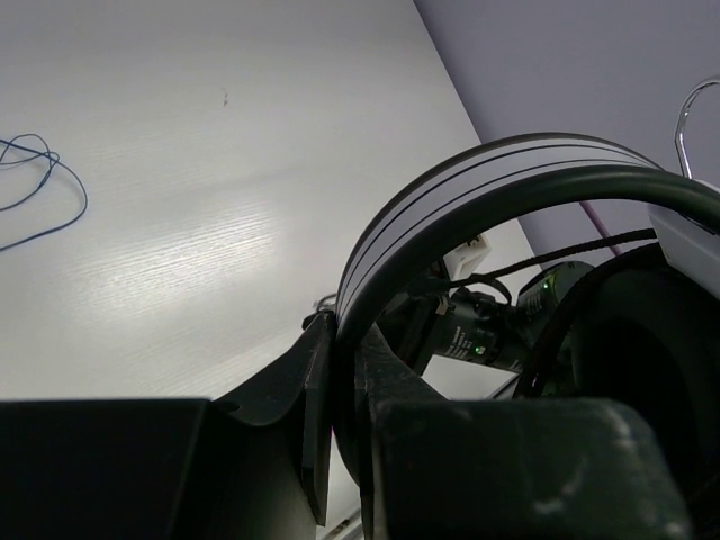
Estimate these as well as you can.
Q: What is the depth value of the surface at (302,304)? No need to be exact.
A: 0.53 metres from the camera.
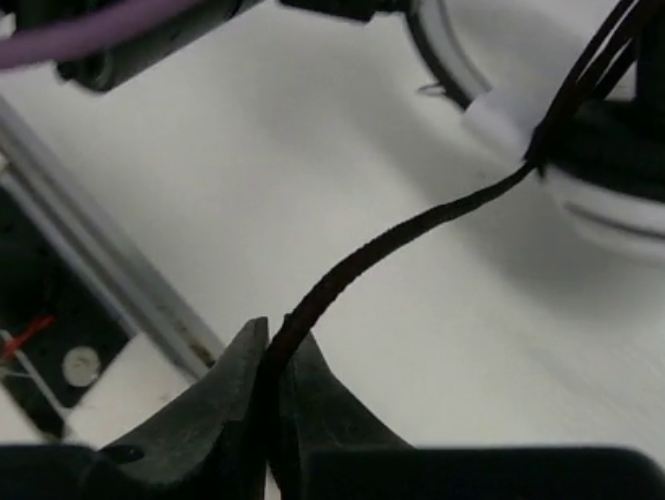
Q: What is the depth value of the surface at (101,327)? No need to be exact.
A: 0.45 metres from the camera.
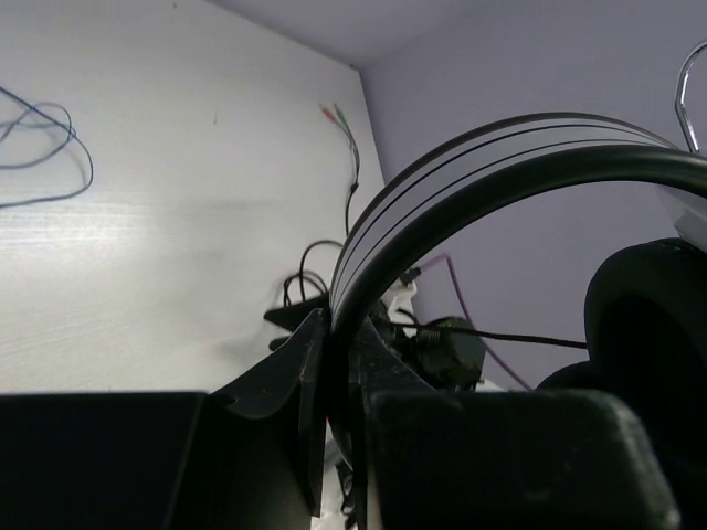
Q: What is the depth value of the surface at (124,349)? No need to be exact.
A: 0.45 metres from the camera.
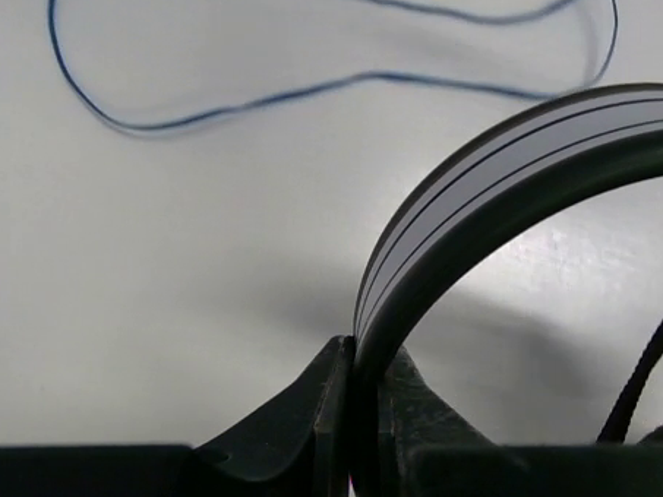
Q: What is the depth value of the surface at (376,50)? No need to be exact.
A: 0.27 metres from the camera.
